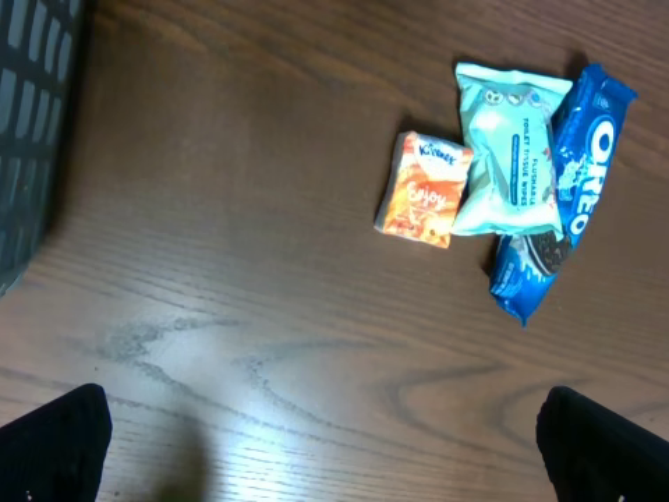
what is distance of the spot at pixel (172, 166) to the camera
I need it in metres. 0.311 metres
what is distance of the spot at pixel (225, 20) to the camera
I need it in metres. 0.305 metres
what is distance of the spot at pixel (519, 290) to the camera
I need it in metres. 0.338 metres
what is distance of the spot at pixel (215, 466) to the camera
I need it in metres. 0.343 metres
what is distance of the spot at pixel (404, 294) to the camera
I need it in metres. 0.354 metres
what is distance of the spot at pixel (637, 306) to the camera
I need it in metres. 0.396 metres
